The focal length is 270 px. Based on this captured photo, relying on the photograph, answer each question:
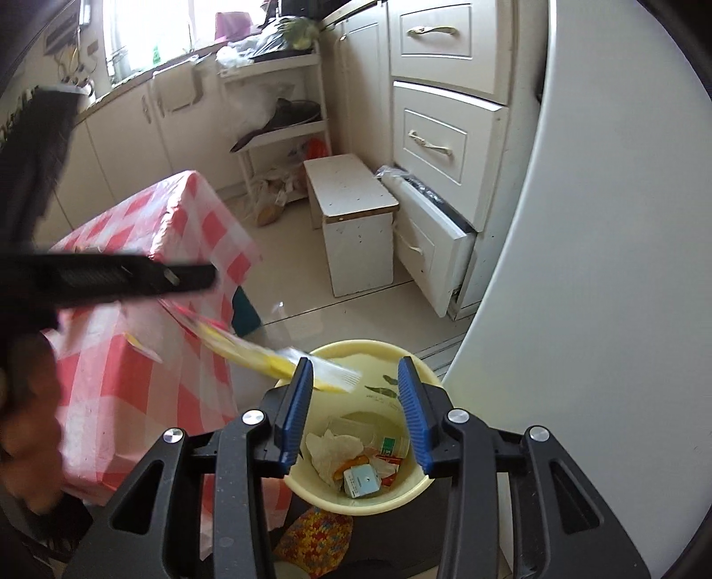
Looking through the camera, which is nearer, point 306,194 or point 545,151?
point 545,151

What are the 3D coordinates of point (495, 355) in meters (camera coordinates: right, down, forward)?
(0.129, 0.052, 0.228)

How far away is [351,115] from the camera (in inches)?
28.95

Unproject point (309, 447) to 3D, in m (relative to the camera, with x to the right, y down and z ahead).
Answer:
(-0.075, 0.238, 0.390)

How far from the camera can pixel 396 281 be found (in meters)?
0.75

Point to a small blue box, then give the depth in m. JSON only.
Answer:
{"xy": [363, 483], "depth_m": 0.325}

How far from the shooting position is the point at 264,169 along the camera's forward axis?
1036 mm

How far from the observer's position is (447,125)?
367mm

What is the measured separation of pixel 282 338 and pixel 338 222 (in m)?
0.31

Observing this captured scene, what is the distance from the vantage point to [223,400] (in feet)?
1.07

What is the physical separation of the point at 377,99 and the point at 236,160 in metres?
0.73

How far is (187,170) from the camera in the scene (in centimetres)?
94.5

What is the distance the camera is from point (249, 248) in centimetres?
52.2

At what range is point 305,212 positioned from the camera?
3.310 ft

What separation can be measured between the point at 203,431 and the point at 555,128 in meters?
0.39

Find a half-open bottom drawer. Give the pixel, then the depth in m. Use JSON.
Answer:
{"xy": [427, 254], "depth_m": 0.530}

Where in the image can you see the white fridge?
(601, 223)

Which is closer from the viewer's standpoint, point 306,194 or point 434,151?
point 434,151

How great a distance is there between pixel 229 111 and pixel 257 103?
0.10 metres

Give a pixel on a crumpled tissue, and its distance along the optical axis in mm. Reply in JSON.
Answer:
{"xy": [332, 448], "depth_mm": 406}

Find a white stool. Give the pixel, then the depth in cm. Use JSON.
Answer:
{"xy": [356, 201], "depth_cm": 57.1}

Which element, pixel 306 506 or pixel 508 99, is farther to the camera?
pixel 306 506
